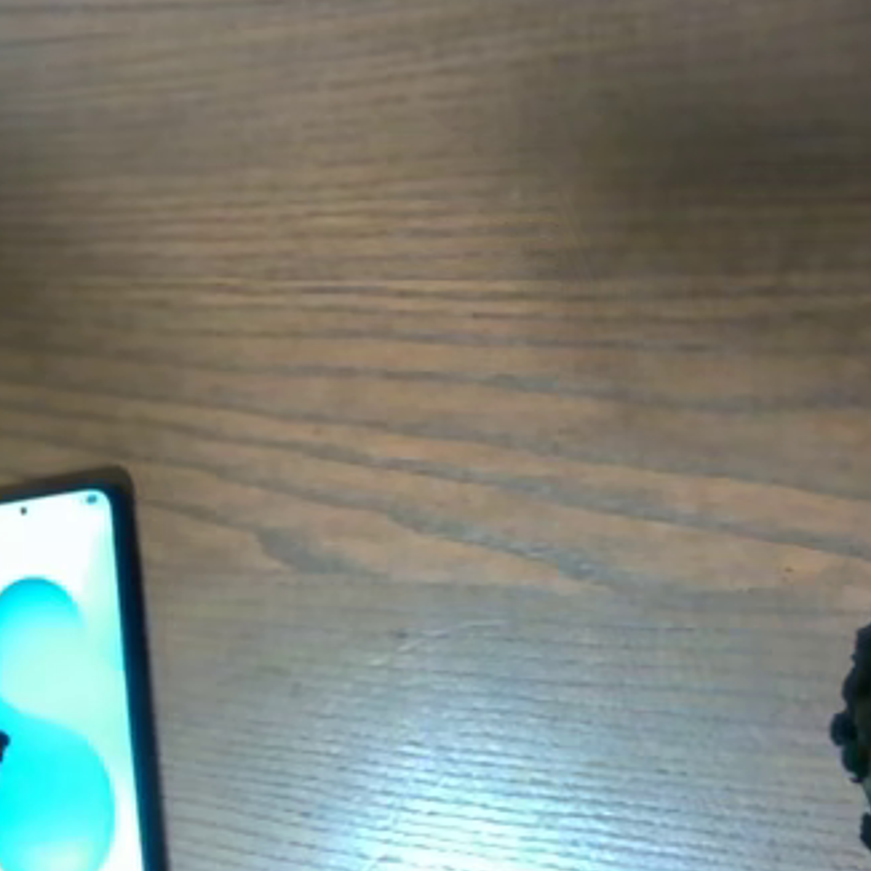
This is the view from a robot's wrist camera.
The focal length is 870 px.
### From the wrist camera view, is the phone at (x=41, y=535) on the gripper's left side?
Yes

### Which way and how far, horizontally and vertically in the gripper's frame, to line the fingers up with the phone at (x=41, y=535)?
Left by 4.5 inches, down by 3.4 inches

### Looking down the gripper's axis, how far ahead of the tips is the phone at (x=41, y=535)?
About 7.0 inches

